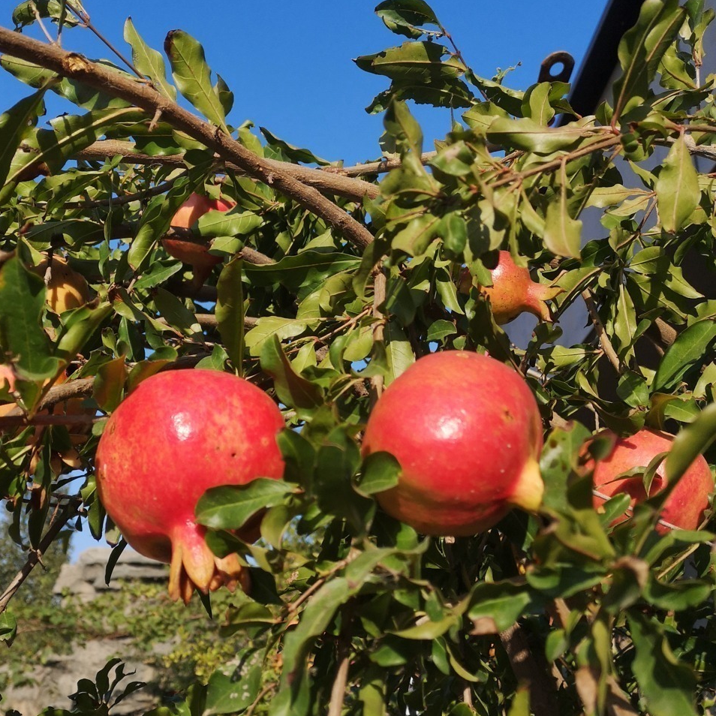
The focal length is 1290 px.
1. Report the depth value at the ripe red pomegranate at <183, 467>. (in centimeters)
Approx. 57.4 centimeters.
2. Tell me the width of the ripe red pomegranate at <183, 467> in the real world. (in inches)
Approx. 3.3 inches.
